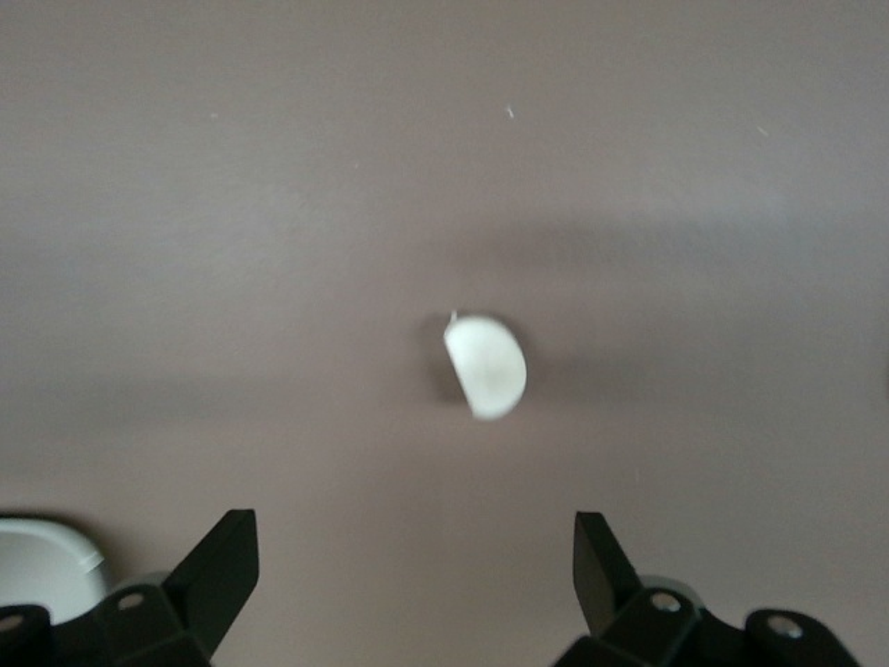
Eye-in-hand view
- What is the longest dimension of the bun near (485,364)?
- 68 mm
